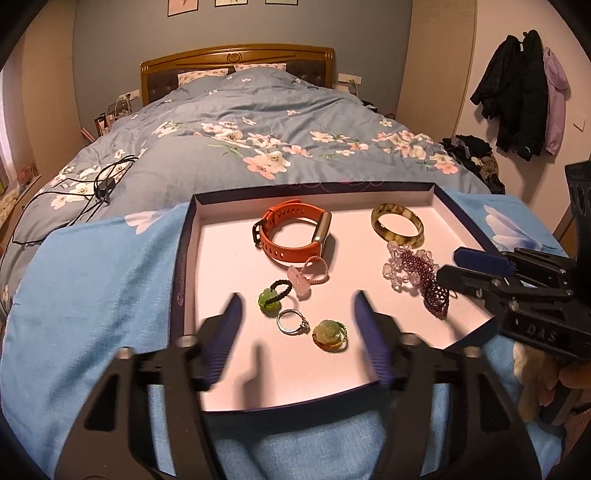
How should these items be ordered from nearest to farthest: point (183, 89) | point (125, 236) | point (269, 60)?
1. point (125, 236)
2. point (183, 89)
3. point (269, 60)

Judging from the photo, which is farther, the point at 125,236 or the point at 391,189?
the point at 391,189

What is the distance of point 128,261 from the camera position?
0.546ft

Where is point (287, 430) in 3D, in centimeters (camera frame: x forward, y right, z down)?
(9.6, -0.6, 11.1)

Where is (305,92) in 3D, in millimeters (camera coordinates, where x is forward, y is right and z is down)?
(1191, 47, -894)

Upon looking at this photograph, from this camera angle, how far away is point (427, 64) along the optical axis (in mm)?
1436

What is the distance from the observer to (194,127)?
547 millimetres

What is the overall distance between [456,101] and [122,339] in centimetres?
226.9

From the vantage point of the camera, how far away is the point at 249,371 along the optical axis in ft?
0.400

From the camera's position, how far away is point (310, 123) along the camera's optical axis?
34.15 inches

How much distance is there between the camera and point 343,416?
0.103 meters

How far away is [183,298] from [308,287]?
90 millimetres

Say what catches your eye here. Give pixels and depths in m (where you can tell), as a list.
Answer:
- pink charm [302,281]: 0.166 m
- silver ring [292,322]
- orange watch [292,233]: 0.213 m
- green-amber rose ring [330,336]
- shallow white-lined tray [229,236]: 0.206 m
- amber bangle [397,224]

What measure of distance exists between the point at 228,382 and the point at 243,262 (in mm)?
98

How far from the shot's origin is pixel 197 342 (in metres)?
0.072

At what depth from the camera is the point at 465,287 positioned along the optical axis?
4.65 inches

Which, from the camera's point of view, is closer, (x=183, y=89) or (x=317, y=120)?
(x=317, y=120)

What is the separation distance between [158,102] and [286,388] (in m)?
1.875
